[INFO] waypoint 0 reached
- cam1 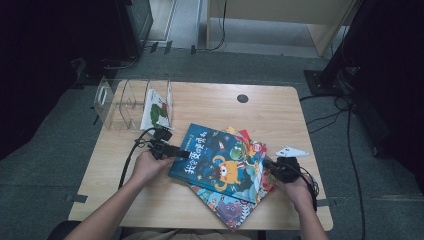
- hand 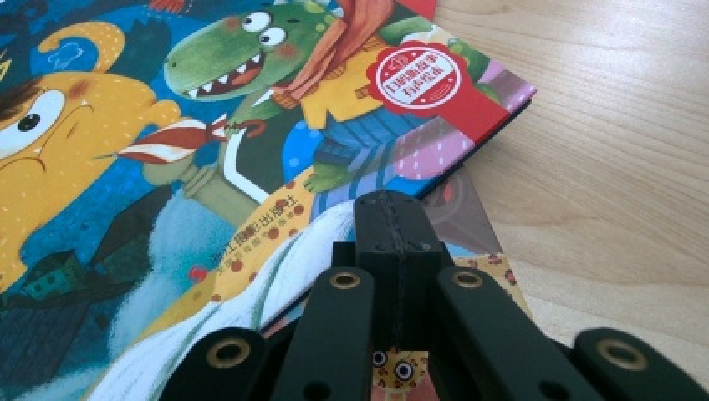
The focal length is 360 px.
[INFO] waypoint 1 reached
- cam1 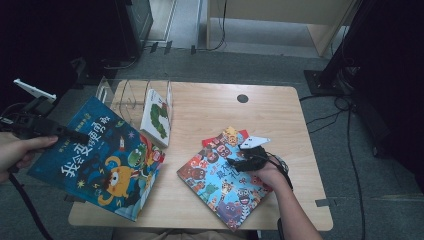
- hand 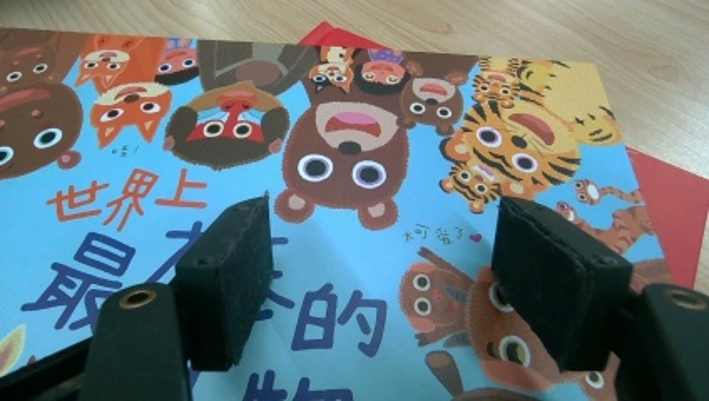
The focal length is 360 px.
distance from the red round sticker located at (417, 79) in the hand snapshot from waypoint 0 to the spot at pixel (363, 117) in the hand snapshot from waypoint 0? ~0.023 m
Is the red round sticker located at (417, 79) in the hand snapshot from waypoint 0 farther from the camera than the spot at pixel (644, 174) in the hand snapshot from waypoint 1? nope
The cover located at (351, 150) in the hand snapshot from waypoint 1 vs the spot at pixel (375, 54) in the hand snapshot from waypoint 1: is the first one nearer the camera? yep
